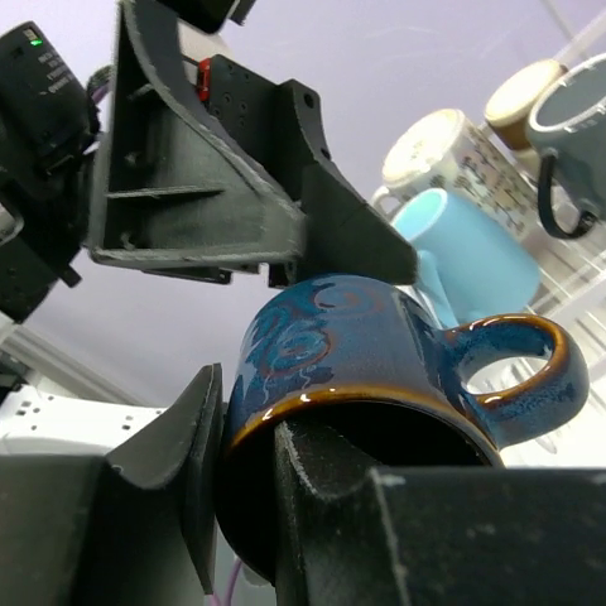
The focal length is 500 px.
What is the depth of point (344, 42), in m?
0.530
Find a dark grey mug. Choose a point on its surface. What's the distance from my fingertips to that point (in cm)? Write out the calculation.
Where the fingertips would meet: at (240, 370), depth ~ 14.9 cm
Dark grey mug: at (583, 120), depth ~ 32.3 cm
Forward = object depth - fingertip depth = 32.3 - 14.9 = 17.4 cm
Right of the fingertips ~ 22.5 cm
Down from the fingertips ~ -14.3 cm
Total distance = sqrt(forward**2 + right**2 + down**2) = sqrt(17.4**2 + 22.5**2 + (-14.3)**2) = 31.8 cm
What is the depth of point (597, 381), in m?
0.350
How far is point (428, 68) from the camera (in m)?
0.543
